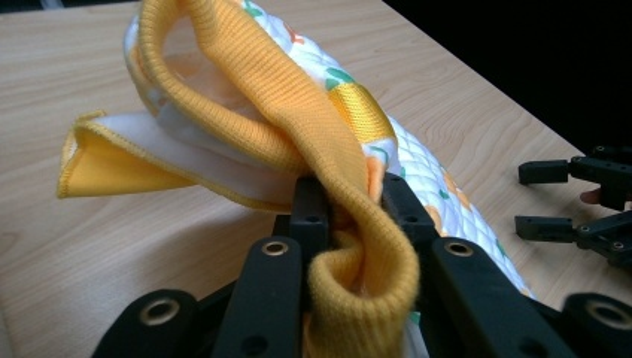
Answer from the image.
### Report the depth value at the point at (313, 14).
Its depth is about 42.7cm.

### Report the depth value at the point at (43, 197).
Its depth is about 20.8cm.

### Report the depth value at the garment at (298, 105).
Its depth is about 9.3cm.

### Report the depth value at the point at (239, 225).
Its depth is about 22.7cm.

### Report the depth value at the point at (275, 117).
Its depth is about 9.1cm.

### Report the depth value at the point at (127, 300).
Its depth is about 18.4cm.

